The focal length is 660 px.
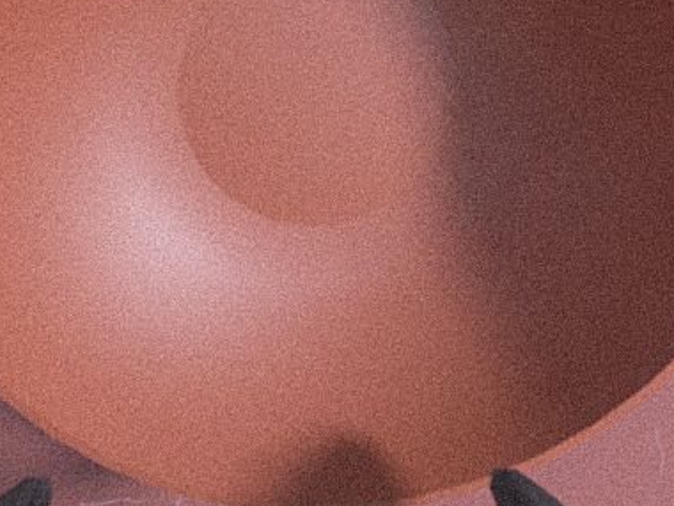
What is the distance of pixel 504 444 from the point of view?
158 mm

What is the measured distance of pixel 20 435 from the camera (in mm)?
215

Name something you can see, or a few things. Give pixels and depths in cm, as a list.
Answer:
- bowl (334, 132): 17.3 cm

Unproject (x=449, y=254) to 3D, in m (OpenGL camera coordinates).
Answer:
(0.030, -0.001, -0.182)

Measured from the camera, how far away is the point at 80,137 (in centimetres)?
15.6

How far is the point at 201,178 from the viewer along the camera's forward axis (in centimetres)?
17.5

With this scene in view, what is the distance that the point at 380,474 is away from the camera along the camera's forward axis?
0.530 ft

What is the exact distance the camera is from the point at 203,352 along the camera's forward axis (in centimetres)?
17.3

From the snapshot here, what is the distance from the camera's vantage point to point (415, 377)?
0.176 metres

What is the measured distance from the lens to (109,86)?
157 millimetres
